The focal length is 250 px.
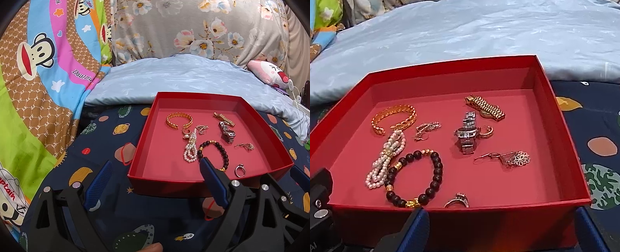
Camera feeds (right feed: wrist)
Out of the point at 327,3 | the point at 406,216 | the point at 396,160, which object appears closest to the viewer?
the point at 406,216

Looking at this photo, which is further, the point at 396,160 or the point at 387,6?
the point at 387,6

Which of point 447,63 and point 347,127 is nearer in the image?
point 347,127

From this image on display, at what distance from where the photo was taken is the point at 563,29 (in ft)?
1.67

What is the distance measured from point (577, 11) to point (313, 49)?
2.762 feet

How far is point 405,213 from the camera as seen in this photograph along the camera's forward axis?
0.414 feet

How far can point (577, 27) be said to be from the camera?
521 millimetres

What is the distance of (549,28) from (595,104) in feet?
1.02

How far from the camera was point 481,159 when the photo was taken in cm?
22.7

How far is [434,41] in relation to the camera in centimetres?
48.5

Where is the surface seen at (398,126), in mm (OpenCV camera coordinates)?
(-79, 0, 288)

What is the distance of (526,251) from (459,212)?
0.191 feet

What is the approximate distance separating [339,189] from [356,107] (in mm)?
128

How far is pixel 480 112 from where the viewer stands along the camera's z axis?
0.29 metres

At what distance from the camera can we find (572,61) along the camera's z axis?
0.33 metres

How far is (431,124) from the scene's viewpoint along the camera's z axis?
28.4 centimetres

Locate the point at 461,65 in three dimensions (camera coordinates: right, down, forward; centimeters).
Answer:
(-0.7, -8.0, 32.7)

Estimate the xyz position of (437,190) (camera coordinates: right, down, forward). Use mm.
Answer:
(-24, 52, 201)

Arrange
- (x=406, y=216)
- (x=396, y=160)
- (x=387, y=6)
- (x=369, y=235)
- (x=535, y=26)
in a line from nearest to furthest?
(x=406, y=216)
(x=369, y=235)
(x=396, y=160)
(x=535, y=26)
(x=387, y=6)

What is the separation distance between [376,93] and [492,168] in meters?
0.23

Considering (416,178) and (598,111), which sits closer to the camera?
(416,178)

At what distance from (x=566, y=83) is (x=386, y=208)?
0.921 ft

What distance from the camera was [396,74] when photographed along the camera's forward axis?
1.122 ft
